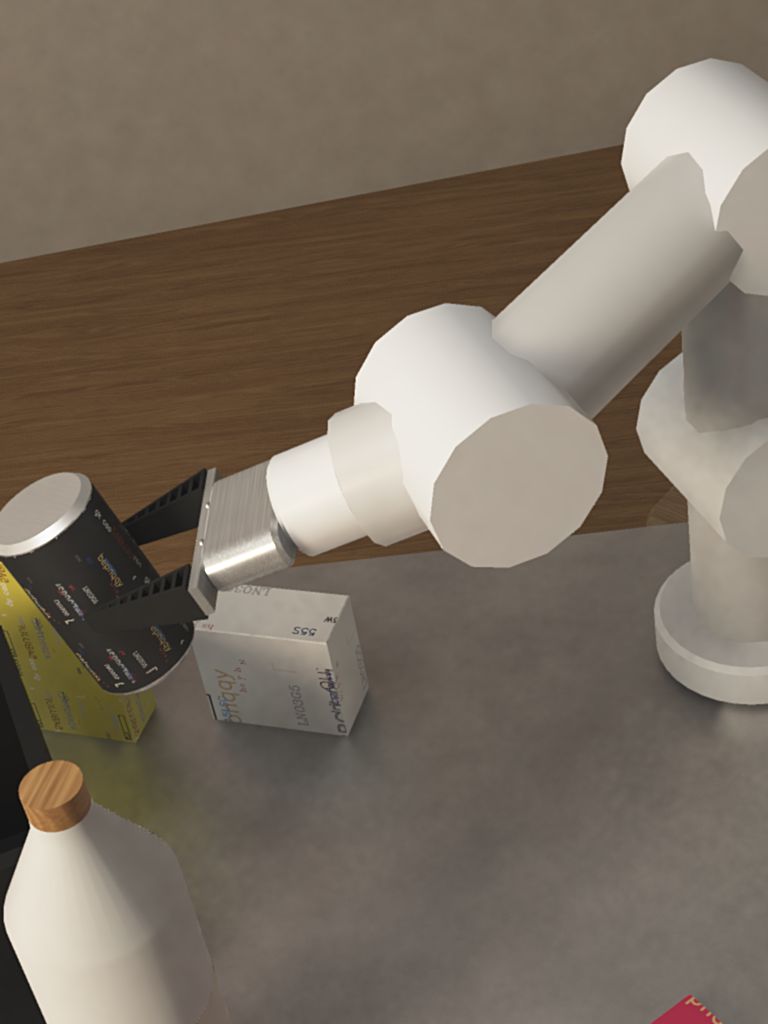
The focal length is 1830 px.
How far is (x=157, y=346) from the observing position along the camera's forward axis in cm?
323.8

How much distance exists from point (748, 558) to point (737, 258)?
247 millimetres

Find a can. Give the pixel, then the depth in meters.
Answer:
(84, 576), 1.002 meters

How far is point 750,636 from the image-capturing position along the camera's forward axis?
123.0 cm

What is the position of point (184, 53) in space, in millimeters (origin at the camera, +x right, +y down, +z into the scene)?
(-364, -837, 3333)

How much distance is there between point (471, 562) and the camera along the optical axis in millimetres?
950

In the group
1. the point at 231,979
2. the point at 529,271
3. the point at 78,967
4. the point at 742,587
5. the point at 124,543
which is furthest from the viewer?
the point at 529,271

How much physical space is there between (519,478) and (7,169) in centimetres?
269.4

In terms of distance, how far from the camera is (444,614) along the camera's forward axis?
1351mm

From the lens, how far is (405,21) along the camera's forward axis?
334.6 centimetres

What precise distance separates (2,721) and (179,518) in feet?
0.729

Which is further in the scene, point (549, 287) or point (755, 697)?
point (755, 697)

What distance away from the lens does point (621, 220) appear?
998 mm

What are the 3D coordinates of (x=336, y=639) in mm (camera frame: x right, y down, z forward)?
(-32, 86, 1230)

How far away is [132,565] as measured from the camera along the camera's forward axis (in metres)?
1.023

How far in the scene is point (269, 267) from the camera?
3391 millimetres

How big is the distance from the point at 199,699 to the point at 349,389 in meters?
1.764

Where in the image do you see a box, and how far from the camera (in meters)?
(282, 659), 1.236 meters

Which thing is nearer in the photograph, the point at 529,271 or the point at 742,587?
the point at 742,587
